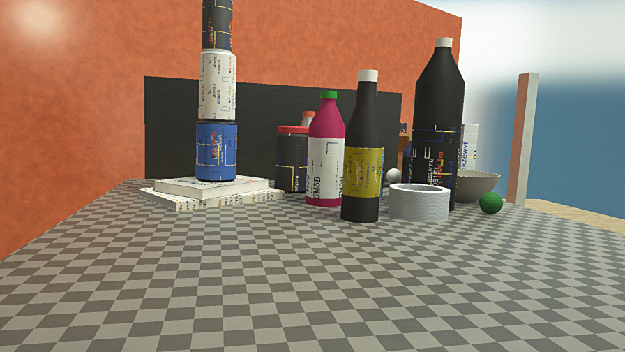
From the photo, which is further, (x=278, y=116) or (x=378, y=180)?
(x=278, y=116)

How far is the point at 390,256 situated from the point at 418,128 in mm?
349

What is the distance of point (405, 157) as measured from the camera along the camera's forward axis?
1026 millimetres

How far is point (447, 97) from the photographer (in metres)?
0.72

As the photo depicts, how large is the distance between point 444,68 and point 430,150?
0.476 feet

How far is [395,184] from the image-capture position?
2.377ft

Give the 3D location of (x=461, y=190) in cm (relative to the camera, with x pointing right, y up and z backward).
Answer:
(29.7, -2.8, -82.4)

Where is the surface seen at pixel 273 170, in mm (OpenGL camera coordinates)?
(-128, 20, -1367)

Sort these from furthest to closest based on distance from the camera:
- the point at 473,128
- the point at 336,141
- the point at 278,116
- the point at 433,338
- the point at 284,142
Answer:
1. the point at 278,116
2. the point at 473,128
3. the point at 284,142
4. the point at 336,141
5. the point at 433,338

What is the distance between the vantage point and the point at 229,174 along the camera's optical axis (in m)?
0.76

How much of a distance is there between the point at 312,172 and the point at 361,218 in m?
0.15

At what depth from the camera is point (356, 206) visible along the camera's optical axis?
62.9cm

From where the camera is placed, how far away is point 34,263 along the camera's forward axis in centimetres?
40.0

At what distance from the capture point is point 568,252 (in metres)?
0.52

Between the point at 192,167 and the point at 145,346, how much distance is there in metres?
1.09

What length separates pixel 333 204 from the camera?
0.75 meters

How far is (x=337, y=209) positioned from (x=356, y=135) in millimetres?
164

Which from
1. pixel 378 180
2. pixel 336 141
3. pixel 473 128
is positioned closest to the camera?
pixel 378 180

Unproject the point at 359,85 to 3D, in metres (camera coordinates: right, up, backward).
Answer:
(0.071, 0.137, -0.627)

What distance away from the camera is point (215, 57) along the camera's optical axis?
2.378ft

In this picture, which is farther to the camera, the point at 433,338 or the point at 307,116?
the point at 307,116

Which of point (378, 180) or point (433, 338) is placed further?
point (378, 180)

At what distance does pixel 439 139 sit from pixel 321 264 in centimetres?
40.0
